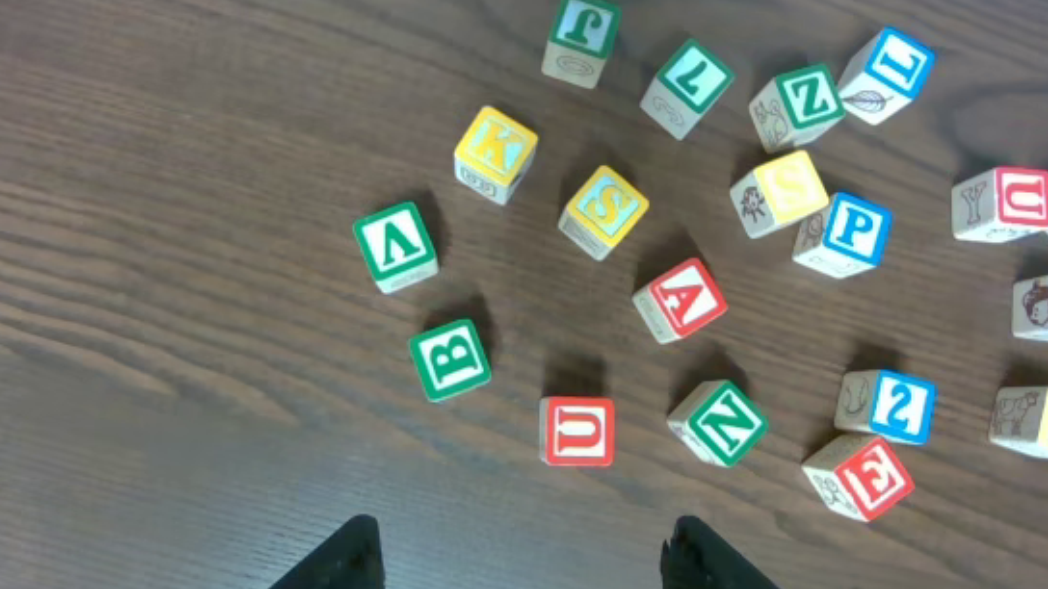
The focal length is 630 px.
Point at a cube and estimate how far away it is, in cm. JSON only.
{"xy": [496, 151], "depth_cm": 29.3}
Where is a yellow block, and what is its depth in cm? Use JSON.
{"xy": [605, 206], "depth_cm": 29.4}
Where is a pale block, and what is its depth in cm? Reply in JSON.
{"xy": [1047, 420], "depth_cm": 29.9}
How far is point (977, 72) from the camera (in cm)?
35.4
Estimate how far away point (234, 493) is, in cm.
29.4
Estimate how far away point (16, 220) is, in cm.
30.1
